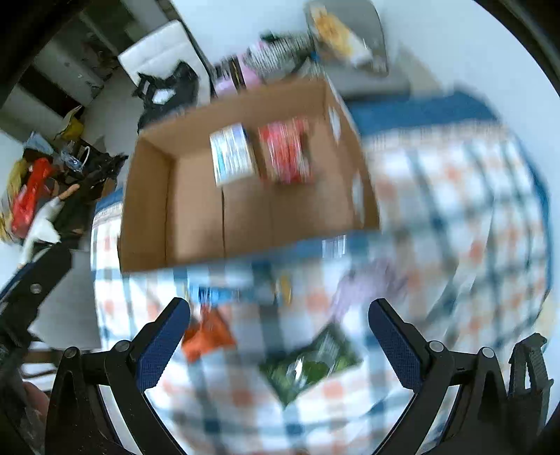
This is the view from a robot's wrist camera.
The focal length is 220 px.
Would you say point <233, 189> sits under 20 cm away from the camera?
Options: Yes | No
No
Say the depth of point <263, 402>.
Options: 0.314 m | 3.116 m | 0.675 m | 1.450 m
0.314 m
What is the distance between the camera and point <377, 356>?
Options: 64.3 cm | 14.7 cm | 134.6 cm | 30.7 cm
30.7 cm
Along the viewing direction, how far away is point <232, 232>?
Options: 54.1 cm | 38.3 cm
38.3 cm
